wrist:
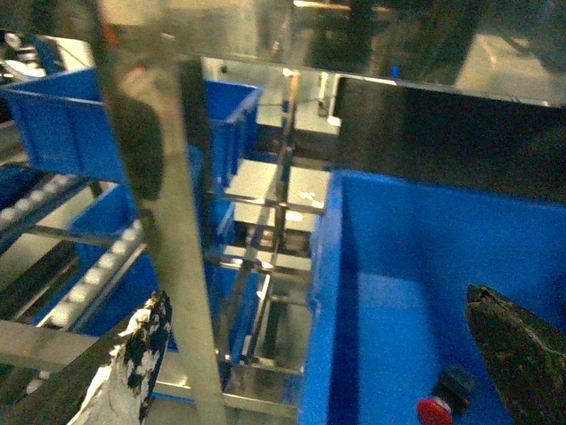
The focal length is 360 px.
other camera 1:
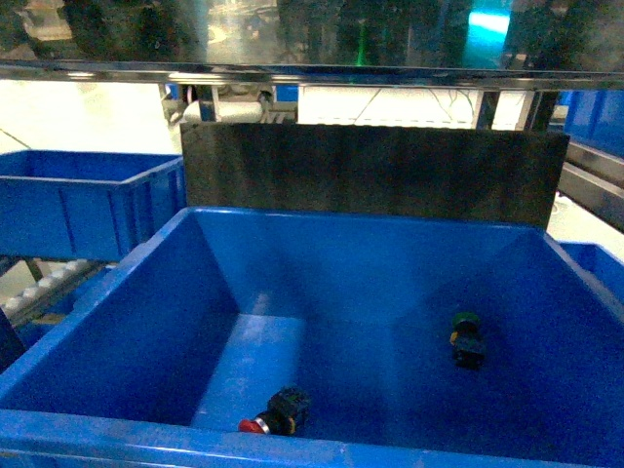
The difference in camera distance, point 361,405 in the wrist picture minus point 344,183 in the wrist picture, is -7.6 centimeters.
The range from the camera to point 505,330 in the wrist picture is 8.4 centimeters.
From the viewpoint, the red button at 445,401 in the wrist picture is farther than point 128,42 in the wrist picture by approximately 24.6 centimeters.
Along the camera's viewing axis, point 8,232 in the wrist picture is 62.6 centimeters out.
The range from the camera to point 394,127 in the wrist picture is 45.2 centimeters.
